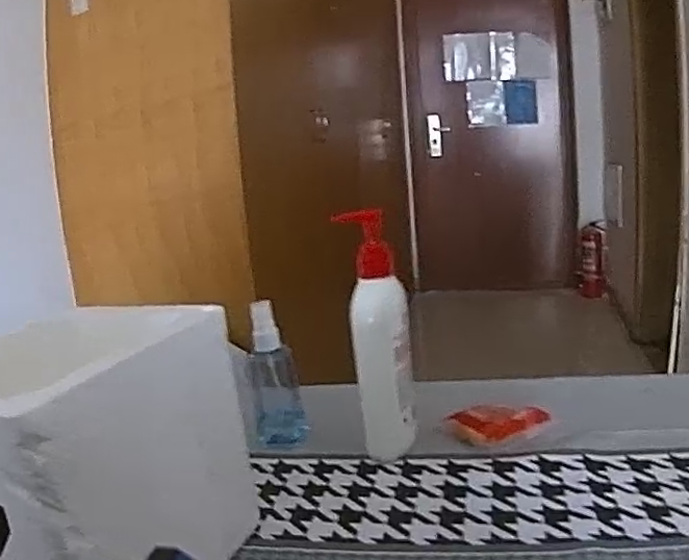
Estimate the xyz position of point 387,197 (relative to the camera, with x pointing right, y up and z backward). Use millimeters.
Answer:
(220, 437, -3345)

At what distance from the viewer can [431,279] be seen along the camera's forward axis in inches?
159.41

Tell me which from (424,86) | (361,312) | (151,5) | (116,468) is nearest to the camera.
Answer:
(116,468)

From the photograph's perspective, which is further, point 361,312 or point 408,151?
point 408,151

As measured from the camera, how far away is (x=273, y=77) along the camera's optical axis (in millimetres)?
1771

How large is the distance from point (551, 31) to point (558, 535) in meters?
3.75

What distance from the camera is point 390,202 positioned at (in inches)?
134.13

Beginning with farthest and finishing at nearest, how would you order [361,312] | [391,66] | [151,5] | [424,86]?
[424,86]
[391,66]
[151,5]
[361,312]

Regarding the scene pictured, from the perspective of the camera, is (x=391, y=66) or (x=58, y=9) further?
(x=391, y=66)

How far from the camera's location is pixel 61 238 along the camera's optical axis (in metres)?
1.72

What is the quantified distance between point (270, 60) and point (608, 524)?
1634 millimetres

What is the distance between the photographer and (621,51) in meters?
2.84

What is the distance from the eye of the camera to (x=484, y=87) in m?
3.72

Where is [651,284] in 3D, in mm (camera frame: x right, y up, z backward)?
(1378, 8, -2658)

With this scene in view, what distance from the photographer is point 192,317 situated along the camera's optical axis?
1.256 feet

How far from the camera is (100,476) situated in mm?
293

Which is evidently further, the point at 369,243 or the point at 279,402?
the point at 279,402

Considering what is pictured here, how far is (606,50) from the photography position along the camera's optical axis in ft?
10.55

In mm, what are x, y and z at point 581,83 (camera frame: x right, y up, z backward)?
(1380, 1231, -3559)

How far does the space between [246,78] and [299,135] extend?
42.7 cm

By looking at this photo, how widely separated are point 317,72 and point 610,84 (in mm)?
1875

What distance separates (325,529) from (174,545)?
117mm

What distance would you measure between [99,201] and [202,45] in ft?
1.66
